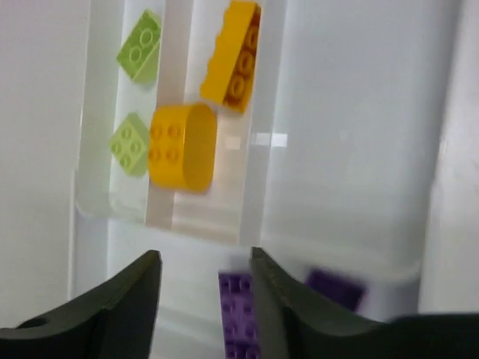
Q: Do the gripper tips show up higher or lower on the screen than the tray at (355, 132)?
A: lower
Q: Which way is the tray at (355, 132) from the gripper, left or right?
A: right
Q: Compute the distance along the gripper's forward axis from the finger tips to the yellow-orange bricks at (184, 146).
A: 0.097 m
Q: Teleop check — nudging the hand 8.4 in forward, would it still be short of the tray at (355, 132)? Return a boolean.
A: false
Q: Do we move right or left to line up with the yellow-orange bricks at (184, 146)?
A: left
